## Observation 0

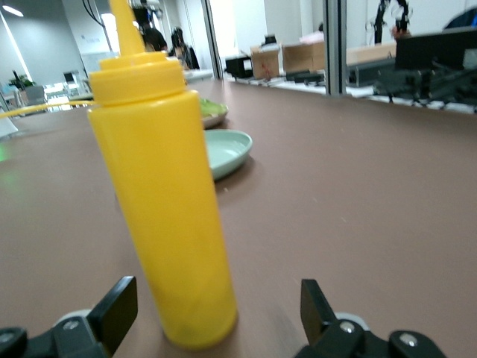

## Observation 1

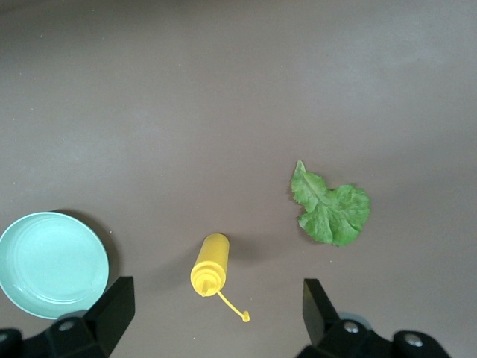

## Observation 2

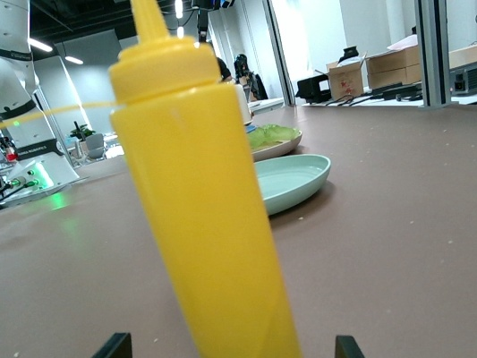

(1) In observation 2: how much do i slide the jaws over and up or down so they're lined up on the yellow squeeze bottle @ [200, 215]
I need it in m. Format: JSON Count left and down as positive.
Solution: {"left_m": 0.010, "down_m": -0.065}
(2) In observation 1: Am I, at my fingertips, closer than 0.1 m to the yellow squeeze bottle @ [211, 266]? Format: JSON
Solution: {"result": false}
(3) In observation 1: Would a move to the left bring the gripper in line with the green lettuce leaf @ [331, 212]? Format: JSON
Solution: {"result": false}
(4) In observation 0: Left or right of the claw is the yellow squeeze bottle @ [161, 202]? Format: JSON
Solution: {"result": "left"}
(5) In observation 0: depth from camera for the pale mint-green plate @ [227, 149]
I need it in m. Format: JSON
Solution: {"result_m": 0.455}
